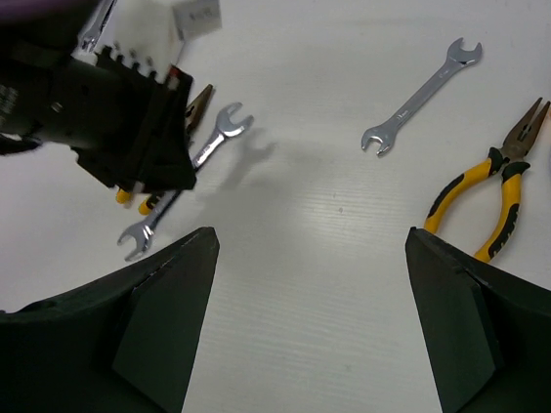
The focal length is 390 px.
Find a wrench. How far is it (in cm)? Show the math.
Location: (459, 58)
Edge pixels: (376, 141), (466, 50)
Size in pixels = sqrt((466 - 376)**2 + (141 - 50)**2) = 128 px
True size ~ 12.9 cm
Distance = focal length * true size / size in pixels = 390 * 12.9 / 128 = 39.3 cm
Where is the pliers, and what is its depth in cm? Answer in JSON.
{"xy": [522, 136], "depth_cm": 32.4}
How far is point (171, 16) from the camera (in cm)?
24.6
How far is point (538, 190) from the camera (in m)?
0.312
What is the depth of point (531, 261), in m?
0.293
